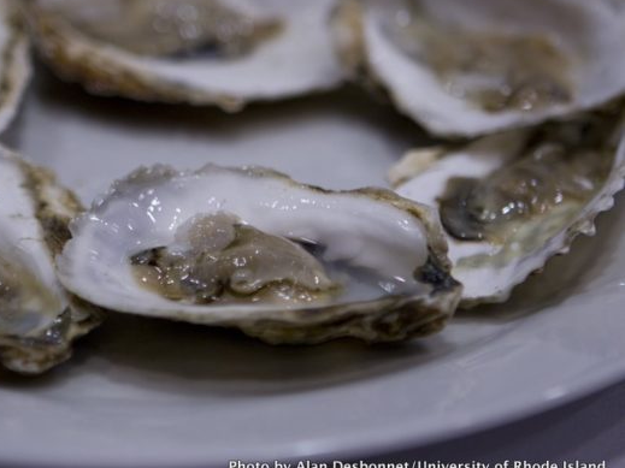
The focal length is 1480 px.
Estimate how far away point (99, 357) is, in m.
0.333
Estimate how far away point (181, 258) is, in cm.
33.8
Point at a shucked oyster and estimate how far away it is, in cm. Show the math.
Pixel: (261, 256)
Endpoints: (74, 235), (457, 285)
Apparent span = sqrt((457 - 74)^2 + (285 - 235)^2) = 386 px
Actual span ≈ 8.7 cm
Depth = focal length * actual span / apparent span = 1480 * 8.7 / 386 = 33.4 cm
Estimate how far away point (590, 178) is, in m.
0.372
